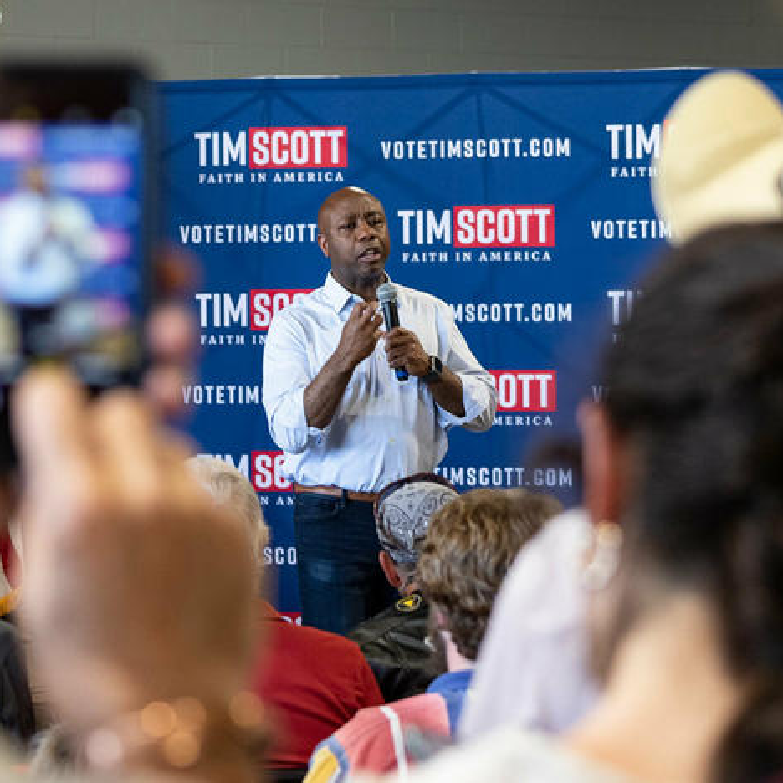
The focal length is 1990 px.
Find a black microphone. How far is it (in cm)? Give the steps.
Pixel: (390, 317)
Opposite edges: (385, 283), (402, 380)
Span in pixels = sqrt((402 - 385)**2 + (380 - 283)**2) = 98 px
True span ~ 24.0 cm
Distance from the camera = focal length * true span / span in pixels = 1990 * 24.0 / 98 = 487.3 cm
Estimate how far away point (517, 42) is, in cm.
722.6
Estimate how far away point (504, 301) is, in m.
5.622
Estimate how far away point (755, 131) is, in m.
2.530
